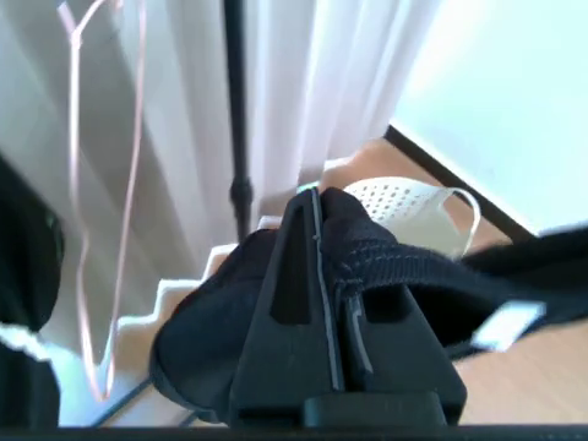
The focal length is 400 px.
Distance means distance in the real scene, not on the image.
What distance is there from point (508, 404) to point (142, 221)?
118.5cm

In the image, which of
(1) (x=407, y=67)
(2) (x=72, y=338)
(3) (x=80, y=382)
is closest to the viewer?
(2) (x=72, y=338)

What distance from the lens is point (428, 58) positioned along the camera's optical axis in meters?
1.343

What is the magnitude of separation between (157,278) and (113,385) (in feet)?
1.077

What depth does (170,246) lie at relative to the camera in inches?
42.42

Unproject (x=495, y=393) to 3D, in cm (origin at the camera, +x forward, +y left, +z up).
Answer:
(122.8, -61.9, -53.4)

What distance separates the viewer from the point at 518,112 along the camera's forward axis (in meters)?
1.216

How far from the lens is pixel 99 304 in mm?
1004

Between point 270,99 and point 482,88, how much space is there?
2.435ft

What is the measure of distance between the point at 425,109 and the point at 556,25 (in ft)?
1.618

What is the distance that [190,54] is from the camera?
0.689m

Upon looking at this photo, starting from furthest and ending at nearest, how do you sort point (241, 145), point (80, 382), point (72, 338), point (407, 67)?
1. point (407, 67)
2. point (80, 382)
3. point (72, 338)
4. point (241, 145)

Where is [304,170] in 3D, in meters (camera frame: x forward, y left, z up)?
(1.389, -0.034, 0.172)

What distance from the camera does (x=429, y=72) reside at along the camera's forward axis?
1.369 metres

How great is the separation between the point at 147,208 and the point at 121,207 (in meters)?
0.054

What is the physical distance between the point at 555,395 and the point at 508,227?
57.4 centimetres

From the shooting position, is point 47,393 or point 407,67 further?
point 407,67

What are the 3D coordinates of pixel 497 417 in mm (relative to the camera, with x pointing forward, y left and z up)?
(1194, -610, -589)

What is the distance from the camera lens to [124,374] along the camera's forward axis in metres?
1.181

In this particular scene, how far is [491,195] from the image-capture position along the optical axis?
146.6cm

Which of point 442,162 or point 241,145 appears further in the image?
point 442,162

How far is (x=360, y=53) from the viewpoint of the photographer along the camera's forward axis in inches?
41.75

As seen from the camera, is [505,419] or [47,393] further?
[505,419]
